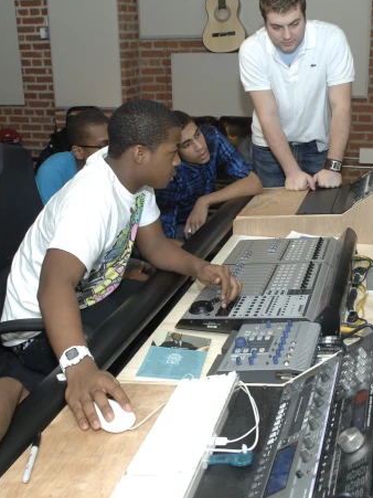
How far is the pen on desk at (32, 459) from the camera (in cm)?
97.9
